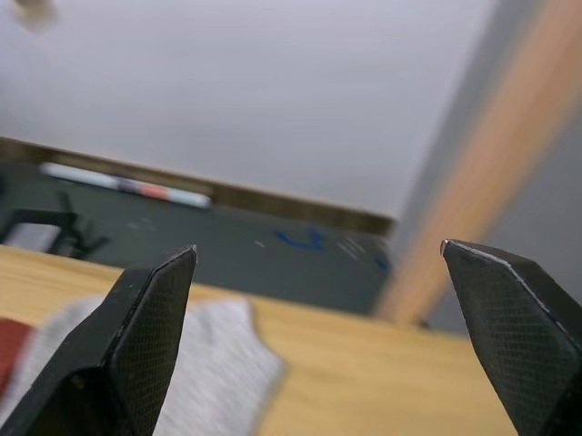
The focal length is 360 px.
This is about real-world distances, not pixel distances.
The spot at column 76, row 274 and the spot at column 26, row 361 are 67 mm apart.
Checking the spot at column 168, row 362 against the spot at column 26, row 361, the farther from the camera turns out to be the spot at column 26, row 361.
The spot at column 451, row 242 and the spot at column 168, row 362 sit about 81 mm from each other.
